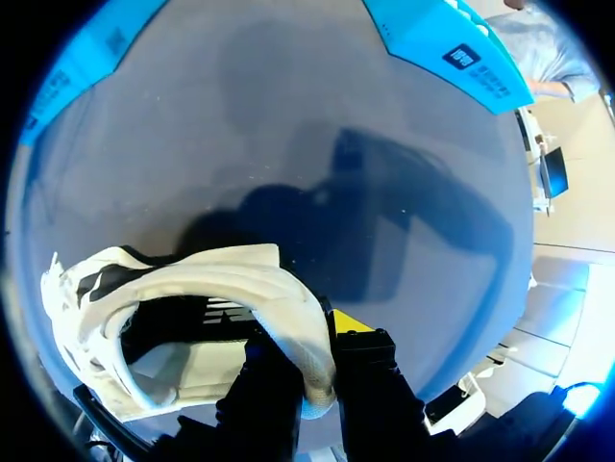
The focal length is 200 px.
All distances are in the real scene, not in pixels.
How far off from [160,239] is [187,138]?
0.096 metres

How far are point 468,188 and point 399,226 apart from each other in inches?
6.44

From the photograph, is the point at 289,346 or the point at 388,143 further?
the point at 388,143

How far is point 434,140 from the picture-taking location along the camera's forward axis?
0.729 feet

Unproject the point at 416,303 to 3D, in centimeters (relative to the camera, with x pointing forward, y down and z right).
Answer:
(22.6, 8.4, 12.1)

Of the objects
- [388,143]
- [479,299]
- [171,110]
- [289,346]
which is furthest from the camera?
[479,299]

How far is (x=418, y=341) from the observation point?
0.773 ft

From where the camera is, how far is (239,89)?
0.150 m

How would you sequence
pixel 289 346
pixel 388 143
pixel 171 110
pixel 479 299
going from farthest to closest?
1. pixel 479 299
2. pixel 388 143
3. pixel 171 110
4. pixel 289 346

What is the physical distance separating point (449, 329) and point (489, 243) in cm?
17.4

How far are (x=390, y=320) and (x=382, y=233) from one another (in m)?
0.105

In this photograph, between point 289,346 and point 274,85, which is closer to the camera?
point 289,346

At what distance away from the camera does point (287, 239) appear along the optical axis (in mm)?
176

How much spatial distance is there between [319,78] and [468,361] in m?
0.585

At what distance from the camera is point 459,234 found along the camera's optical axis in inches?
9.64

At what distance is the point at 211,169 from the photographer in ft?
0.497

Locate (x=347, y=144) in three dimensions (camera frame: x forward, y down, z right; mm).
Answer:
(186, -92, 26)

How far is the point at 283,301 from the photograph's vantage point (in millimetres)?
80

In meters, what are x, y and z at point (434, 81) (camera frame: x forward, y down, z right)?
(0.224, -0.262, 0.192)

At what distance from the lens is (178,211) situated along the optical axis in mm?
145

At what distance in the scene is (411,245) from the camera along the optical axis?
8.52 inches

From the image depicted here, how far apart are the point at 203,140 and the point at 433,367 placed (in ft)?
1.482

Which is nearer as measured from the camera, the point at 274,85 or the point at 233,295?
the point at 233,295
